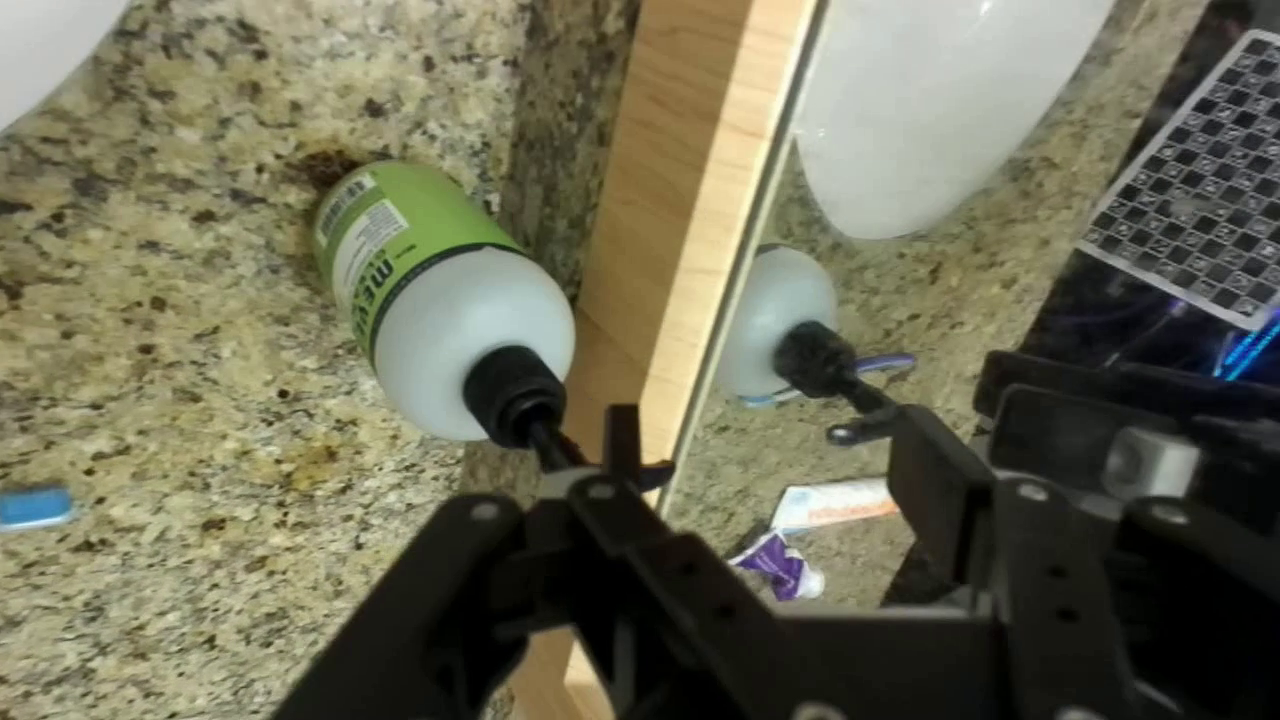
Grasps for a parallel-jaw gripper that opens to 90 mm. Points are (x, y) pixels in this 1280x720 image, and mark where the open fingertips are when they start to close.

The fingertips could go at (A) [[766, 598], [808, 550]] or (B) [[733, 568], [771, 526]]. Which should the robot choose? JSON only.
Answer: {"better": "A", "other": "off_balance"}

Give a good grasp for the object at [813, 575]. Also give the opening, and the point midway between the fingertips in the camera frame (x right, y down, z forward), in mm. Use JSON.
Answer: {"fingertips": [[757, 588], [793, 549]], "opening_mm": 47, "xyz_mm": [120, 182, 649]}

